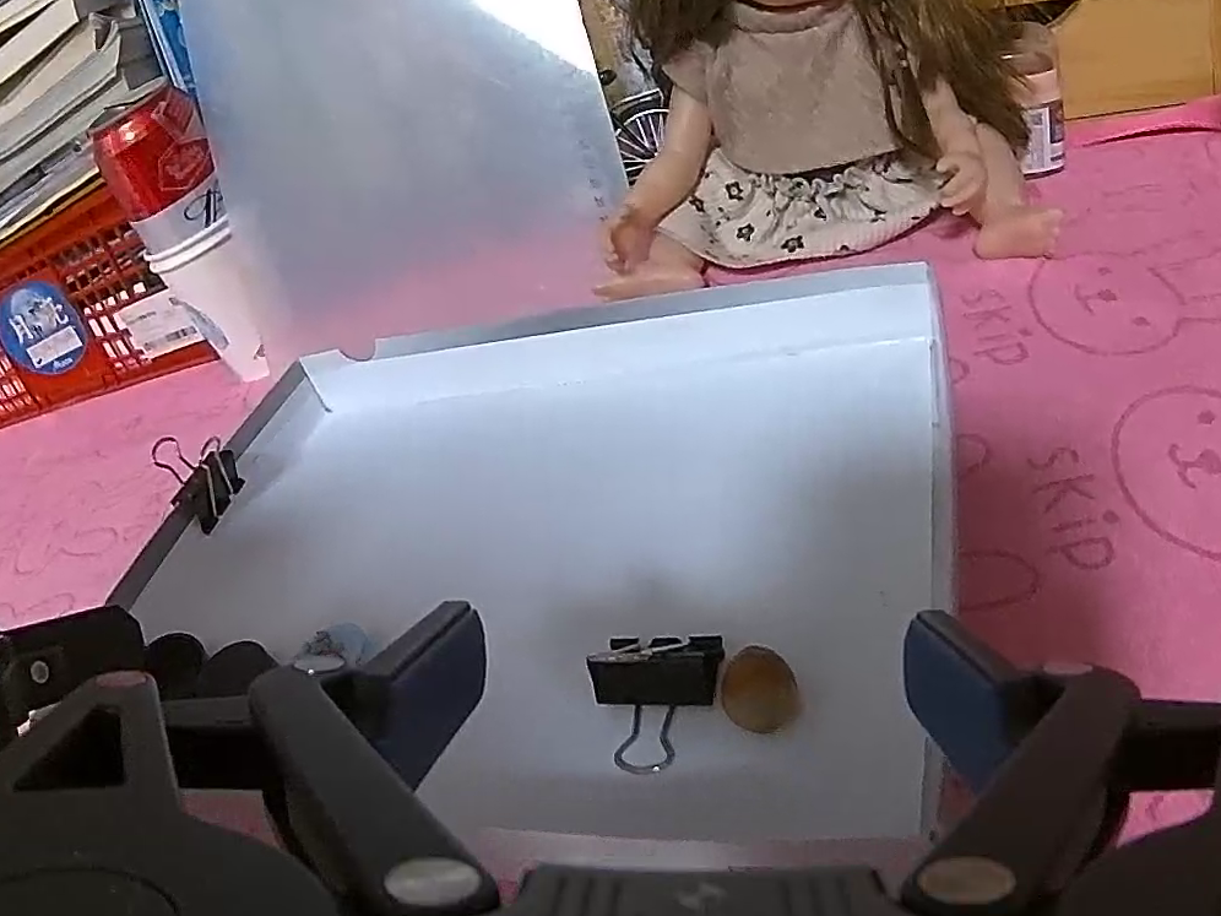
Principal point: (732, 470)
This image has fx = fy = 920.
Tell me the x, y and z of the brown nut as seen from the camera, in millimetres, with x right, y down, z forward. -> (14, 73, 221)
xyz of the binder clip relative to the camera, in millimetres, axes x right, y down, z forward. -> (-13, 74, 235)
